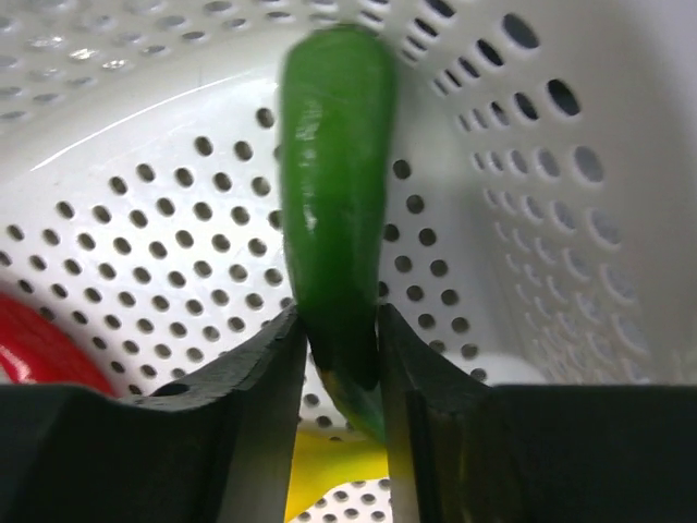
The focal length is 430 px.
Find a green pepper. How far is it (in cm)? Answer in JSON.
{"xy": [340, 71], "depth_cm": 9.8}
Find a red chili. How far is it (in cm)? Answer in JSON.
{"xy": [37, 354], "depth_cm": 14.4}
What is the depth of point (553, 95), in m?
0.068
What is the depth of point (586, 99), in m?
0.061
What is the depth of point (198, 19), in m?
0.095
